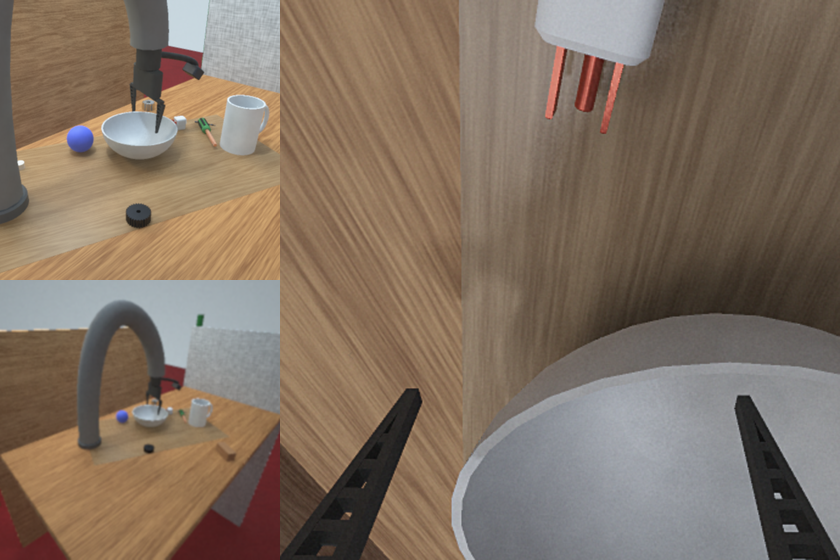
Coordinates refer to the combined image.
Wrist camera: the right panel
In this image, how far are the gripper's fingertips from the bowl at (686, 470) in centimeters? Format: JSON
=> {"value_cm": 9.0}
In this image, how far are the gripper's fingertips from the charger at (598, 37) in centimeters? Format: JSON
=> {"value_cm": 9.4}
